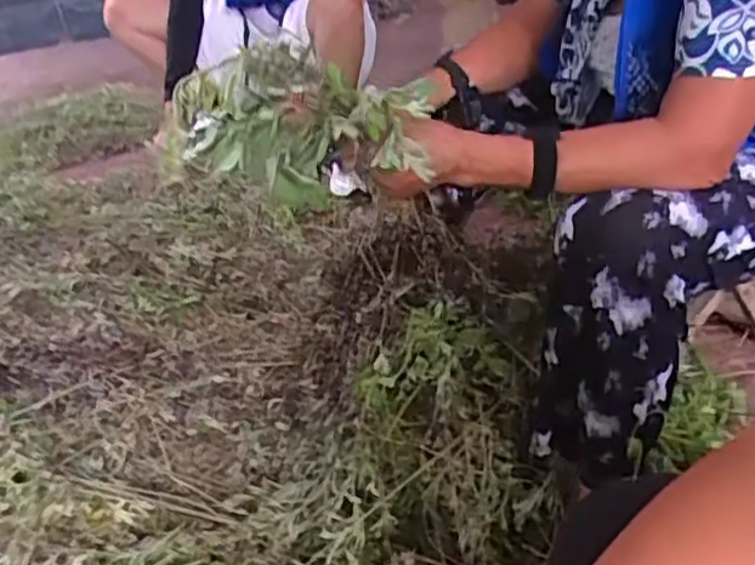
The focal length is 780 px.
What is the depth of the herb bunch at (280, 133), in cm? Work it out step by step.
Edges: (176, 85), (432, 173)
True span: about 21.5 cm
Apparent span = sqrt((432 - 176)^2 + (173 - 85)^2) = 271 px
Distance from the camera = focal length * true span / apparent span = 780 * 21.5 / 271 = 61.9 cm
